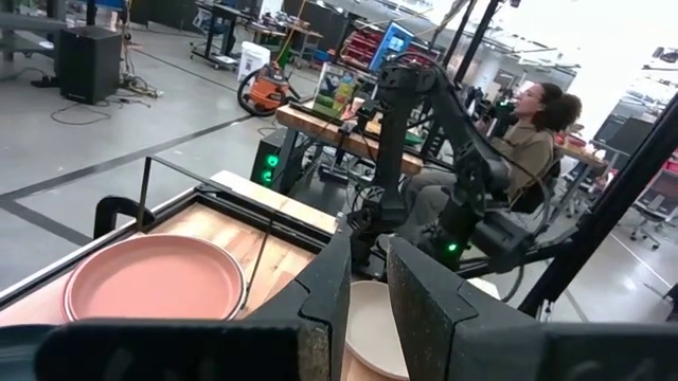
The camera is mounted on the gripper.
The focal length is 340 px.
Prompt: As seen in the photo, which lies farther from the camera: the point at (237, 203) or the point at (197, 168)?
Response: The point at (197, 168), I'd say.

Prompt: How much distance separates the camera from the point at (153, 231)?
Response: Roughly 617 mm.

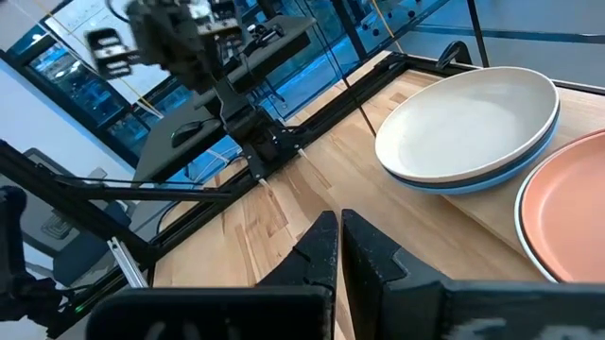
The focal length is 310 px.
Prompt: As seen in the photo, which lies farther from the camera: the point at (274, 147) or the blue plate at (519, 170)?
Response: The point at (274, 147), I'd say.

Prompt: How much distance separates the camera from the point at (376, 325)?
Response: Roughly 64 mm.

